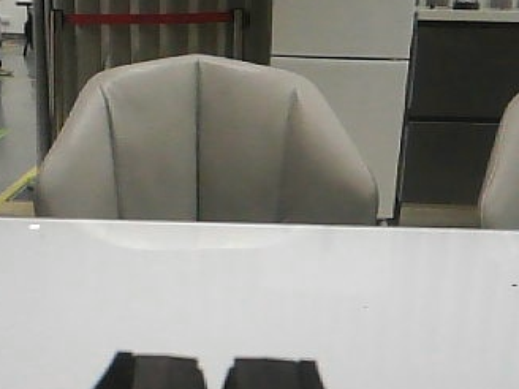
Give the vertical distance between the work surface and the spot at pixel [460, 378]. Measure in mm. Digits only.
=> 0
